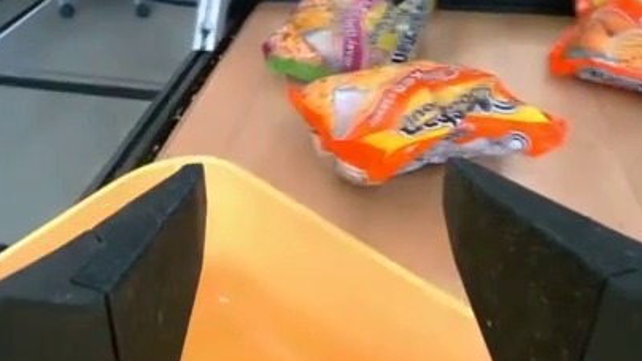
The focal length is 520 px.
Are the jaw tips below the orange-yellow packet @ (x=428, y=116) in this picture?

Yes.

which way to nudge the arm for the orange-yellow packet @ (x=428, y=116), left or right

Right.

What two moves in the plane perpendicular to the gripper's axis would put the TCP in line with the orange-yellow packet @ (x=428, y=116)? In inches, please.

2.9 inches to the right / 1.9 inches down.

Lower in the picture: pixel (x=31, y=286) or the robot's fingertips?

Pixel (x=31, y=286).

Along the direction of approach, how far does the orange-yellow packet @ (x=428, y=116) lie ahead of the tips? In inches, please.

6.5 inches.

